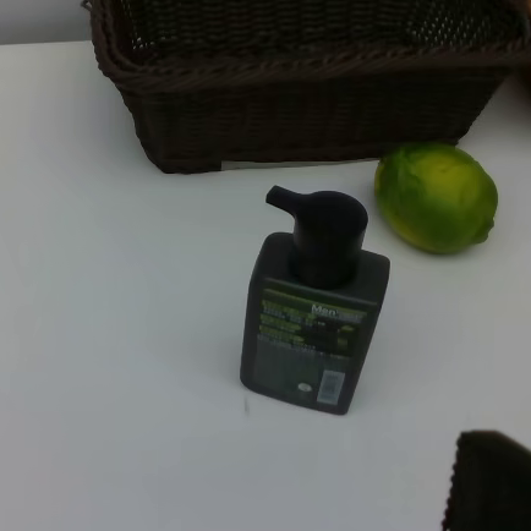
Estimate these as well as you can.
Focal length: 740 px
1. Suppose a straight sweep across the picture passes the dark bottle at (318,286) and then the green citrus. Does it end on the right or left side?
Right.
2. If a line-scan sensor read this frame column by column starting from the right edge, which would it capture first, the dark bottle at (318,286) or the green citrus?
The green citrus.
